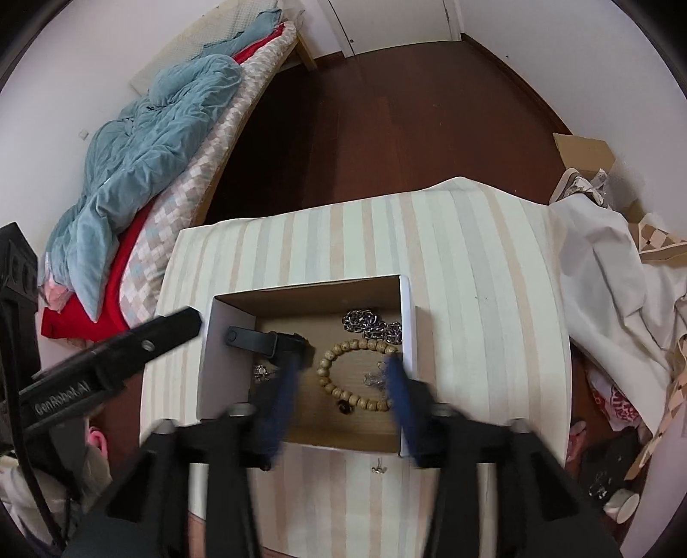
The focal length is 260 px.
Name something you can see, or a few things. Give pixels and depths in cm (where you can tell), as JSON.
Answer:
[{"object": "black strap", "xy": [257, 338], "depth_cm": 22.3}, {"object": "teal quilt", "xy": [142, 142]}, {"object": "silver chain", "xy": [369, 326]}, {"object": "wooden bead bracelet", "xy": [330, 360]}, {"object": "small earring", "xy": [379, 467], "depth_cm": 19.6}, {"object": "striped cloth-covered table", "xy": [472, 257], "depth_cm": 23.3}]

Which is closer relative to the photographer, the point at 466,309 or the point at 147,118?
the point at 466,309

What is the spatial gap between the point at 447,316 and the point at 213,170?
0.648 meters

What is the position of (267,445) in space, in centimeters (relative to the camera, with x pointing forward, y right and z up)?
(7.0, -2.3, -4.7)

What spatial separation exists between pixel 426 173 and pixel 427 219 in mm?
696

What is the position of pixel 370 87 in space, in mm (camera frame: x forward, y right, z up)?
(1167, 166, 1156)

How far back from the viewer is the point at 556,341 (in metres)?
0.177

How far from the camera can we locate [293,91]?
1.459 meters

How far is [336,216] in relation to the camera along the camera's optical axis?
0.306 meters

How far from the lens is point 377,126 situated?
100.6 centimetres

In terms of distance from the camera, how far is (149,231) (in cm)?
45.2

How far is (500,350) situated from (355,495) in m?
0.185

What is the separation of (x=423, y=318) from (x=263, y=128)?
159.8cm

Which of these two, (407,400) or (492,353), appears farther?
(492,353)

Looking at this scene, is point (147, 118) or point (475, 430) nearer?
point (475, 430)

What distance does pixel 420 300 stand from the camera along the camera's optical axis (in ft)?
0.782

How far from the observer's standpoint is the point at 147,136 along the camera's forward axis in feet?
1.808

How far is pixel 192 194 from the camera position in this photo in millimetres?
517
